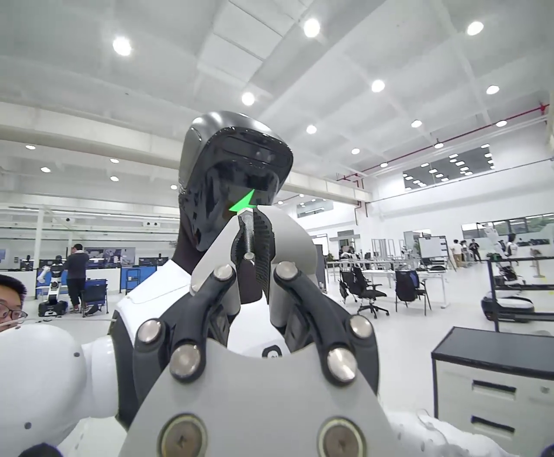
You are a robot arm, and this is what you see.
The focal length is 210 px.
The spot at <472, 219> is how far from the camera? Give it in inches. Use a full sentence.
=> The spot at <472, 219> has a depth from the camera of 201.5 in.
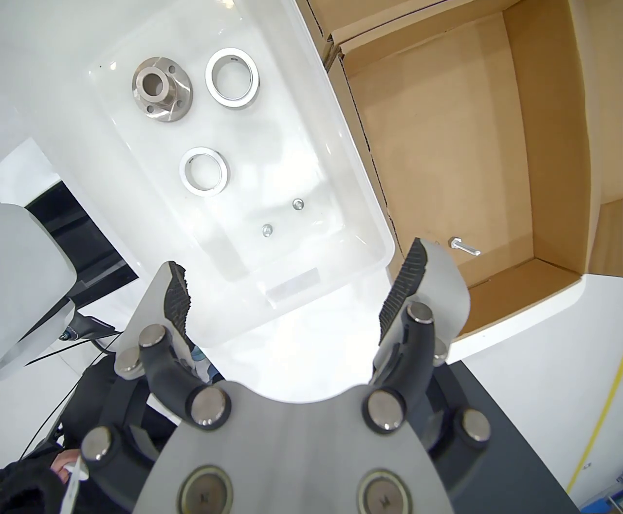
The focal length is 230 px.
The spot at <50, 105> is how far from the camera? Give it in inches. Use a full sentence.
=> The spot at <50, 105> has a depth from the camera of 7.2 in.
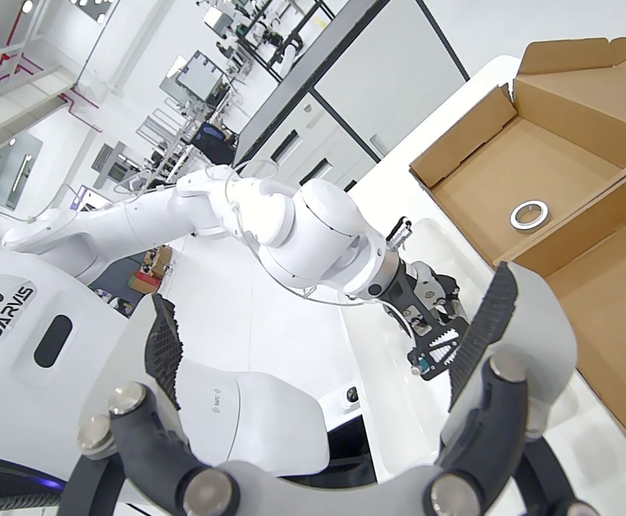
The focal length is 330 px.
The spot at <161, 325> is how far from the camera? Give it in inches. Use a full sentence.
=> The spot at <161, 325> has a depth from the camera of 4.1 in.
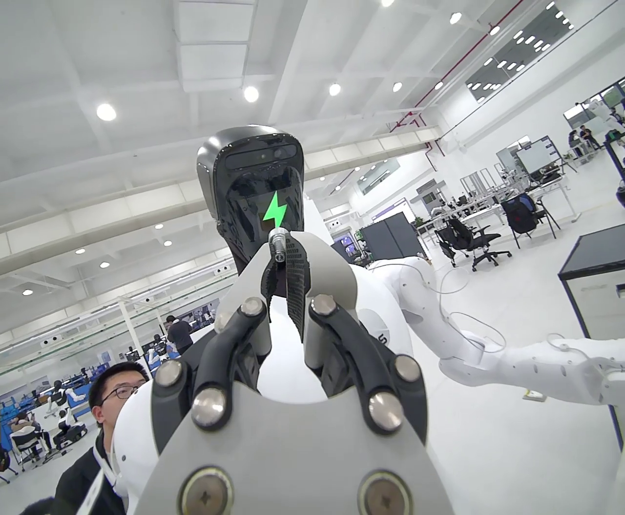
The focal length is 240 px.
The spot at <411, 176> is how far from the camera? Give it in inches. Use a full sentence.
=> The spot at <411, 176> has a depth from the camera of 268.7 in.
